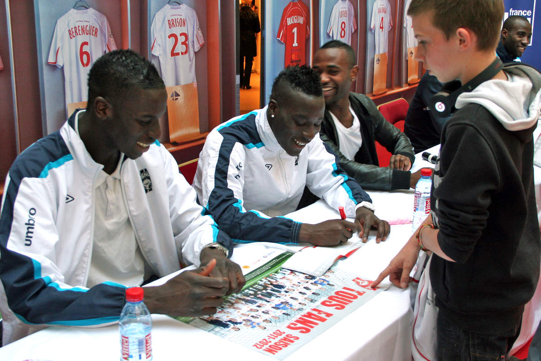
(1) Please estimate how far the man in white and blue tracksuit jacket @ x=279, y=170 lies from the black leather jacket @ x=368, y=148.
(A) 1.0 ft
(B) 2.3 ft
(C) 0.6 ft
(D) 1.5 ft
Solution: (B)
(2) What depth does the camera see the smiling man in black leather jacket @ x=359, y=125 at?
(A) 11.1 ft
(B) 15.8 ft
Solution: (A)
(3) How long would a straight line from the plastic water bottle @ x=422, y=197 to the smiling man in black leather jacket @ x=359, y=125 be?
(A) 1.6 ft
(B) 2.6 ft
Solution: (B)
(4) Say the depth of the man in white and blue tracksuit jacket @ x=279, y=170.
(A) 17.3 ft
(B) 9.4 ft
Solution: (B)
